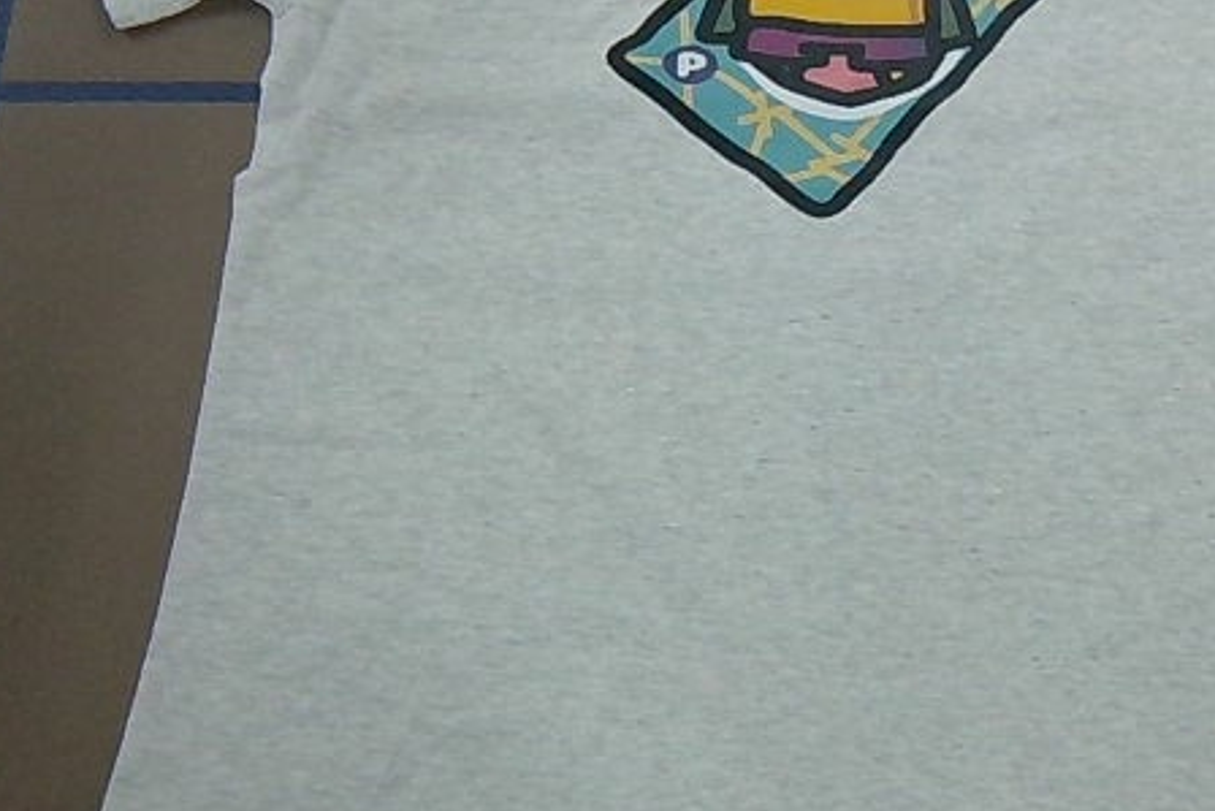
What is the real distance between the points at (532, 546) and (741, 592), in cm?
9.2
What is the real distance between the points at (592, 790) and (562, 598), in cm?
8.2
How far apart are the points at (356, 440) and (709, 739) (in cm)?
20.5
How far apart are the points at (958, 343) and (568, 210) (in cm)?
19.0
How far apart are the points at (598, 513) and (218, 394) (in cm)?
17.7
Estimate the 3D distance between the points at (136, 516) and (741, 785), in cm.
28.8
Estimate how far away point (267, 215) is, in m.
0.869
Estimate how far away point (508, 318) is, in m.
0.854
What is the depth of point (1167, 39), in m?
0.902
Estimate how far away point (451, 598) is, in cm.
80.4
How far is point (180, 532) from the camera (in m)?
0.819
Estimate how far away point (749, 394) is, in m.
0.845
